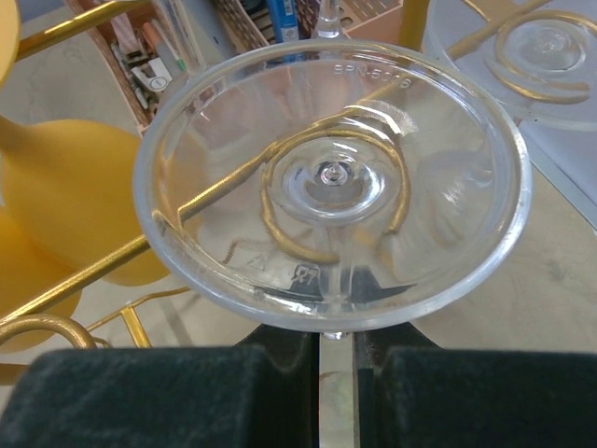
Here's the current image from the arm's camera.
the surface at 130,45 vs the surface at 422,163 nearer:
the surface at 422,163
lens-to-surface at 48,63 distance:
602mm
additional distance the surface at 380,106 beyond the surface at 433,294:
29mm
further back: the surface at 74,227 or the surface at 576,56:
the surface at 74,227
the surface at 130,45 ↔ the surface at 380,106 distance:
536mm
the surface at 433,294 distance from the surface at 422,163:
38mm
